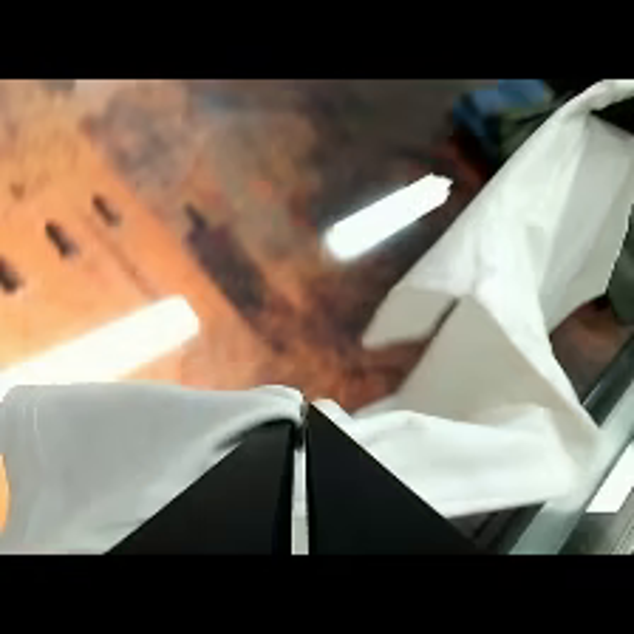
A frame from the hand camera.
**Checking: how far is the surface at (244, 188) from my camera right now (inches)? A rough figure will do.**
28 inches.

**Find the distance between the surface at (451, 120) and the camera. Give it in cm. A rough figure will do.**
94 centimetres.

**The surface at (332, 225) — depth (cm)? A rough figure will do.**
74 centimetres.

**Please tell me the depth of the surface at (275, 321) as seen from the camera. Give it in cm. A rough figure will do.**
65 centimetres.

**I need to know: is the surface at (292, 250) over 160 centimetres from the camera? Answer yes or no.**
No.

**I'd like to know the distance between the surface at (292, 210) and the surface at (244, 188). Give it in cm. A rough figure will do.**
6 centimetres.

